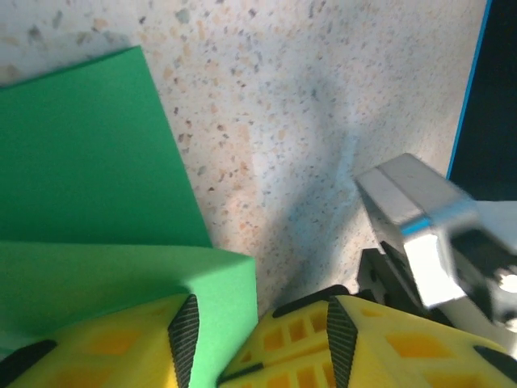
the green paper at 92,169 alignment move from the gripper's centerline: 2in left, then 2in up
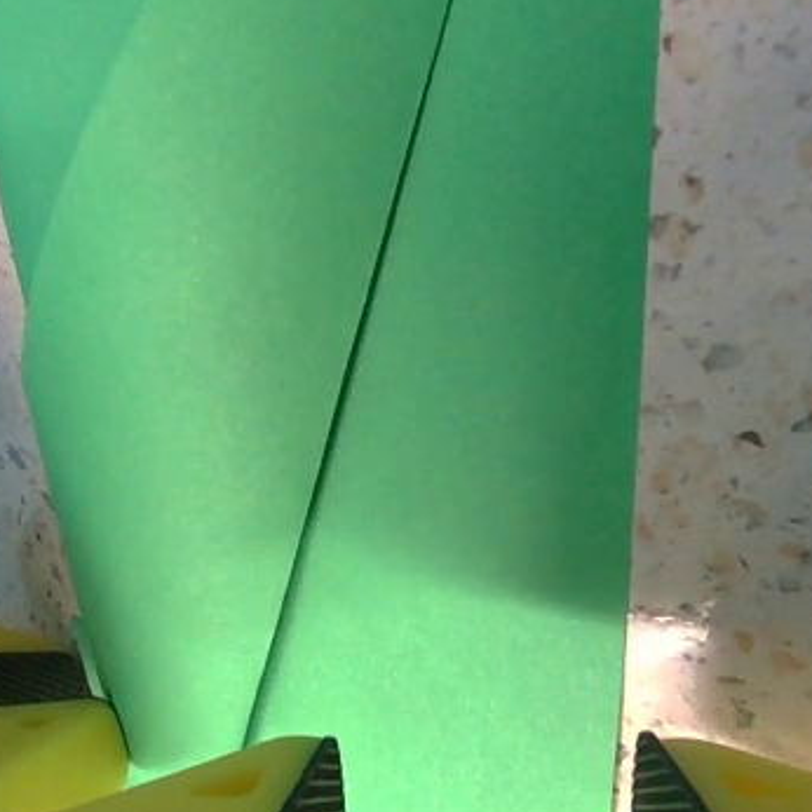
the layered green paper at 317,139 alignment move from the gripper's centerline: 1in left, then 2in up
